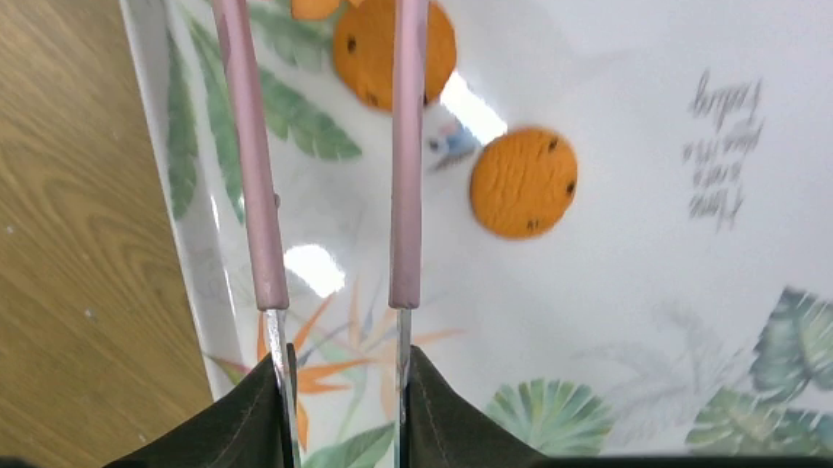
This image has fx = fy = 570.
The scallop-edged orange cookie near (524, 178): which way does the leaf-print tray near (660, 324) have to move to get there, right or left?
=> Left.
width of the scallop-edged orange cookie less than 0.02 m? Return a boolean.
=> False
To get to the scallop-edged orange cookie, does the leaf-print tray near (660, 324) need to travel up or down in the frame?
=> Up.
